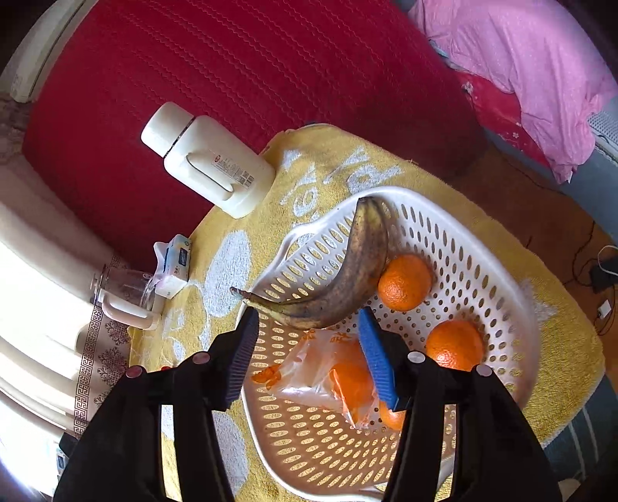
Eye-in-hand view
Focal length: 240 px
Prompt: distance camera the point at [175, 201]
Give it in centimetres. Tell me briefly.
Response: The point at [175, 201] sits about 91.5 cm away.

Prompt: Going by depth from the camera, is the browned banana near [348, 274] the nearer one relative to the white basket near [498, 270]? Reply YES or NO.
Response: NO

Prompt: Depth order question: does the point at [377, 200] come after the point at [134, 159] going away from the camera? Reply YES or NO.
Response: NO

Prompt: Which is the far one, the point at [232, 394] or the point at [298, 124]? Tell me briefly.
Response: That's the point at [298, 124].

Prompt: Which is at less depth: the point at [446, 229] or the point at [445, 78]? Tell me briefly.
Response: That's the point at [446, 229].

